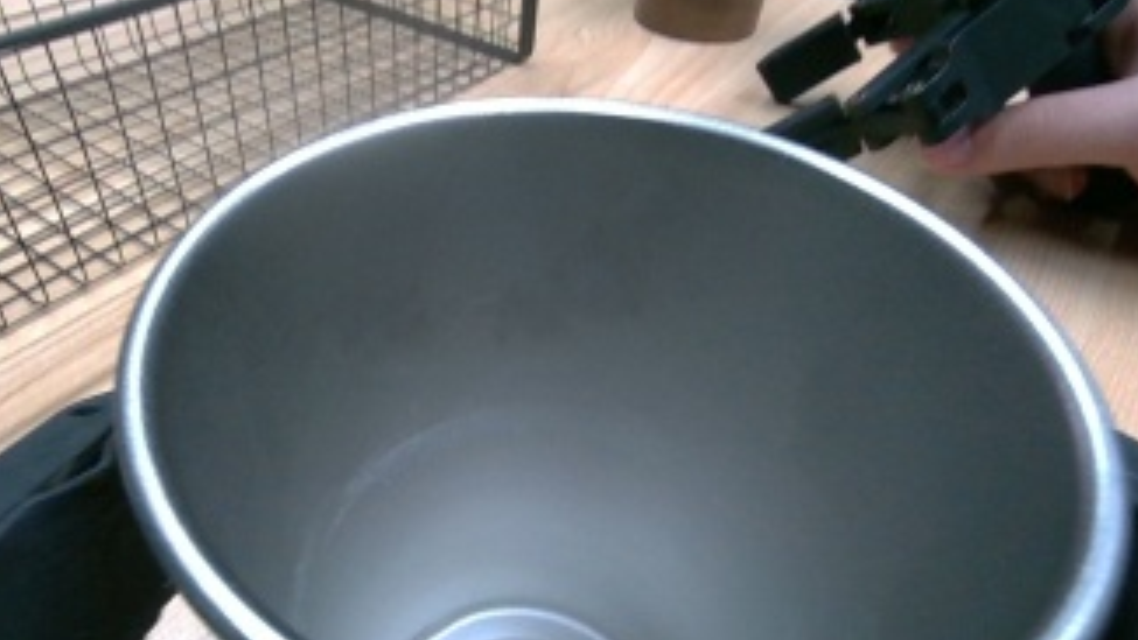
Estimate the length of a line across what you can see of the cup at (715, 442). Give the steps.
True span ≈ 7.4 cm
Endpoints: (120, 442), (1115, 442)
Apparent span = 1115 - 120 = 995 px
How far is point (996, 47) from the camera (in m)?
0.239
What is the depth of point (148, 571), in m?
0.079
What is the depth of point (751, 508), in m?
0.115
